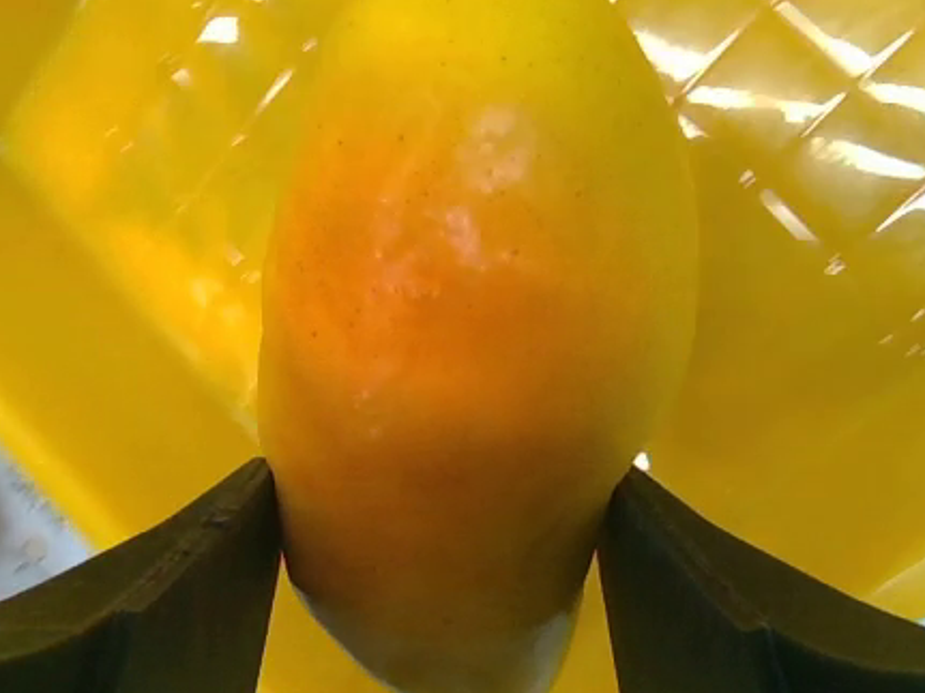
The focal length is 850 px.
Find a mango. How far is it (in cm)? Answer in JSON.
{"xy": [477, 290], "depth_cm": 10.5}
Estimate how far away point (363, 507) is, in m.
0.12
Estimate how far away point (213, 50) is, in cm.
22.2
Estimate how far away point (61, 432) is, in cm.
19.7
